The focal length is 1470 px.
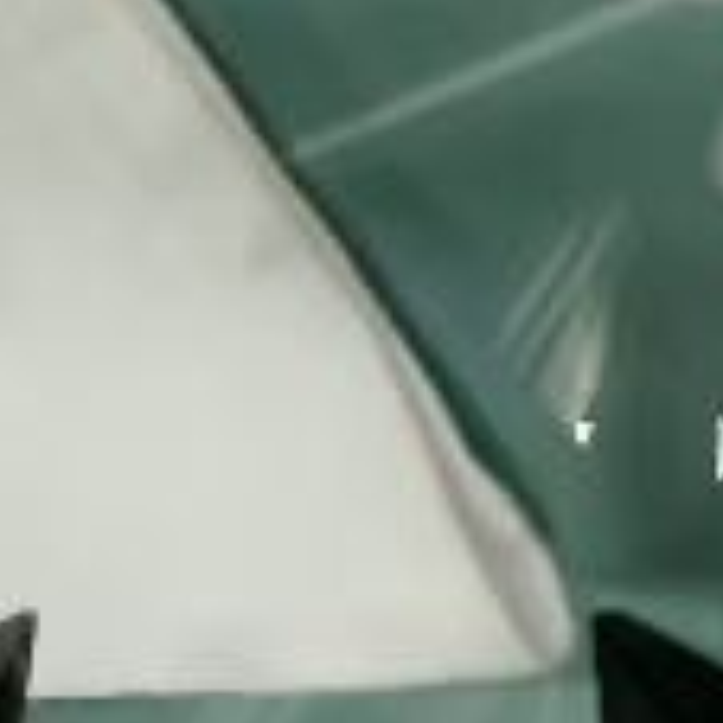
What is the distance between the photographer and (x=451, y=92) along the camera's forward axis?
0.152 m

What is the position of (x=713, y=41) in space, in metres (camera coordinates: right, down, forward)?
(0.032, -0.029, 0.135)

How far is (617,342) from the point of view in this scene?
163mm

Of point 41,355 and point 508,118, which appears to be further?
point 41,355

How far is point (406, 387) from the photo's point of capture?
7.14 inches

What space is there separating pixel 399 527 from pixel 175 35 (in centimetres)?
7.2

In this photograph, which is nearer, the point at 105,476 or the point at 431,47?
the point at 431,47

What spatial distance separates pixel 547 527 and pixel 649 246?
48 millimetres

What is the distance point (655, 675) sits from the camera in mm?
173

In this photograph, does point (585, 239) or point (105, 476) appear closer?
point (585, 239)

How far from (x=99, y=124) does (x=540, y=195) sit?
0.184ft

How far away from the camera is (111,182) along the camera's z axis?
182mm

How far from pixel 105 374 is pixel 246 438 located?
24mm

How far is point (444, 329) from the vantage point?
173 millimetres

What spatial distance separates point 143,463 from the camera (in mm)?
213

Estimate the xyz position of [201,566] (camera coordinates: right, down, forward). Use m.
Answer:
(-0.024, 0.031, 0.223)

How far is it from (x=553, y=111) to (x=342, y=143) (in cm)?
2.6

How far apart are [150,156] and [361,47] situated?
0.035 meters

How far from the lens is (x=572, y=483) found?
0.179 metres

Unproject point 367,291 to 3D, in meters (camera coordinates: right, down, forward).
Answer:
(0.001, -0.008, 0.175)

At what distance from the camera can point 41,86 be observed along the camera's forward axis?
17.7 cm
